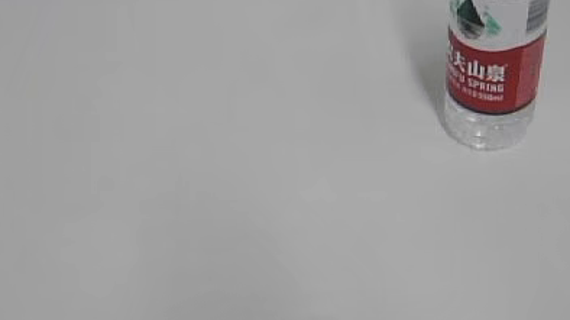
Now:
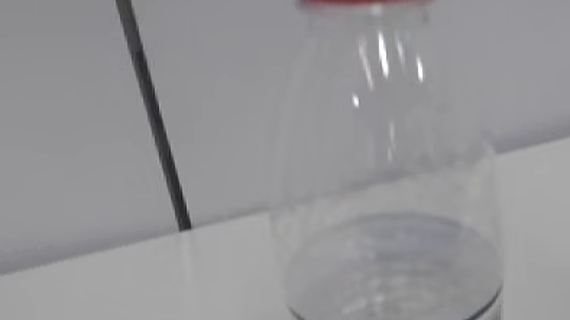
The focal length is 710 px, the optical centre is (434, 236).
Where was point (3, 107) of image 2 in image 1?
out of view
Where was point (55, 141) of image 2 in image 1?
out of view
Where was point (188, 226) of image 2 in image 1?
out of view
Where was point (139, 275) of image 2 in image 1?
out of view
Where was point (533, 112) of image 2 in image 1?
out of view
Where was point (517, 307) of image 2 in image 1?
[568, 19]
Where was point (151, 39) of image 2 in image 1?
out of view
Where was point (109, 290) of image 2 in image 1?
out of view
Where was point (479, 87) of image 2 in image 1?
out of view
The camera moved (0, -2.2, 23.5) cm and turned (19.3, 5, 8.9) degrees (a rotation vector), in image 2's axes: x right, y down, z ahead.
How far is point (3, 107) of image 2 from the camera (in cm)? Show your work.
Same point in image 1: out of view, so can't triangulate
Estimated depth ≈ 39.8 cm
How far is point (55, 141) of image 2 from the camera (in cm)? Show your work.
Same point in image 1: out of view, so can't triangulate
Estimated depth ≈ 41.5 cm
